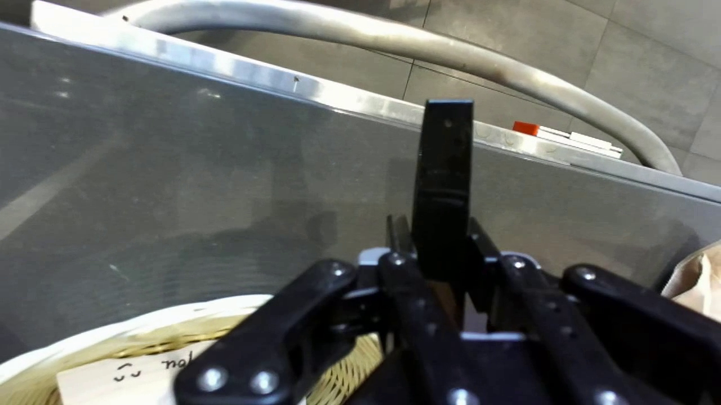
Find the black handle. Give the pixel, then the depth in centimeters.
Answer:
[444, 186], 15.7 centimeters

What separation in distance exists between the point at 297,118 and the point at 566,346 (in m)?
0.17

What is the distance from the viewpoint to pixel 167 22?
267mm

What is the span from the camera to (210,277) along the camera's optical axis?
23.5cm

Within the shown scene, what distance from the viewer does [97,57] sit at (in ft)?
0.61

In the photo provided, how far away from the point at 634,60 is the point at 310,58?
3.653 ft

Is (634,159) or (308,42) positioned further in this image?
(308,42)

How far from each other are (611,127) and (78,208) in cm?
44.4

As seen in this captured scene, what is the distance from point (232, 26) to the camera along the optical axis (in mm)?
286

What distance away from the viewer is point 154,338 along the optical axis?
189 millimetres

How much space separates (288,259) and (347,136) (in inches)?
3.17

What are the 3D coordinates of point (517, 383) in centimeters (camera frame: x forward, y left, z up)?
(8.4, -3.2, -3.7)

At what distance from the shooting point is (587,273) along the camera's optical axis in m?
0.12

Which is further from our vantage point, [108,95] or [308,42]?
[308,42]

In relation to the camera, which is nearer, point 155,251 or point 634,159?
point 155,251

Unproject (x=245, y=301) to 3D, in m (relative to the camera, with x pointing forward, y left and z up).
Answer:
(0.197, 0.055, -0.047)

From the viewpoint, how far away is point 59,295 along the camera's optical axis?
0.21m

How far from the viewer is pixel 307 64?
107.0 cm
